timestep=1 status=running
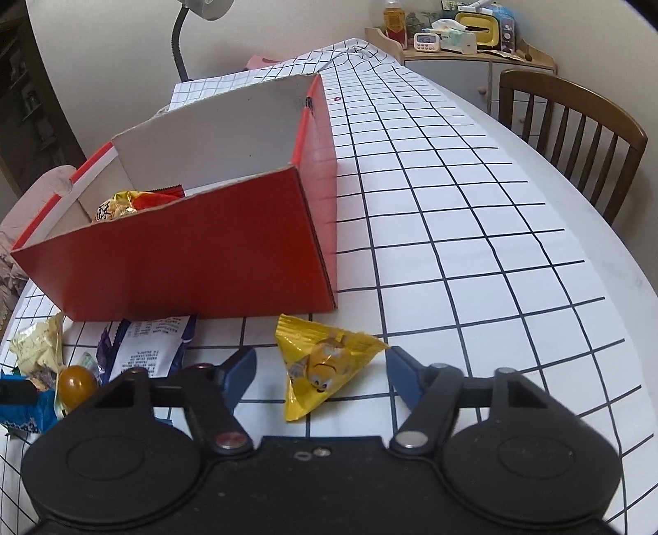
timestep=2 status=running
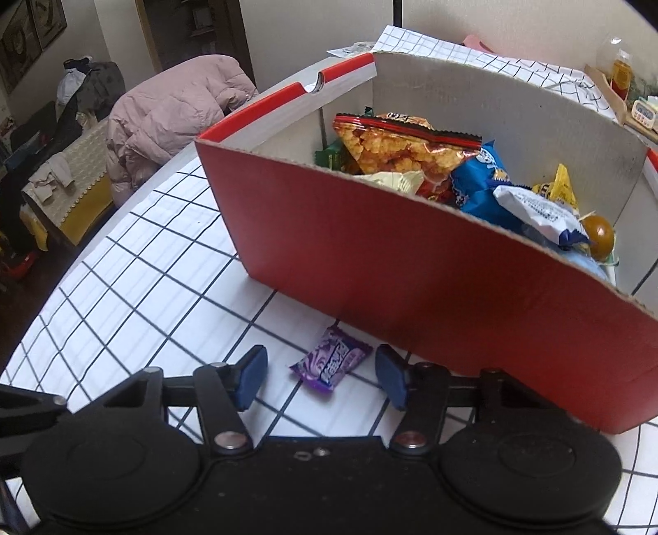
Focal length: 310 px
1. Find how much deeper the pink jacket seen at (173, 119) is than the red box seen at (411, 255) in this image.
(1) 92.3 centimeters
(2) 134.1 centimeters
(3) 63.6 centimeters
(3)
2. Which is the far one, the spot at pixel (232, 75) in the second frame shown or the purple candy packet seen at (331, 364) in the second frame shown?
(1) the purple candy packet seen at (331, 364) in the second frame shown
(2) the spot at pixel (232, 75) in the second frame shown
(2)
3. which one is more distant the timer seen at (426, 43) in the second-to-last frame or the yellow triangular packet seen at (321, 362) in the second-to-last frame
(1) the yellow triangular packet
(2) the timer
(2)
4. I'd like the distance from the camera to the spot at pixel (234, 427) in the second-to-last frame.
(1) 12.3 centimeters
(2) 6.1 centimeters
(2)
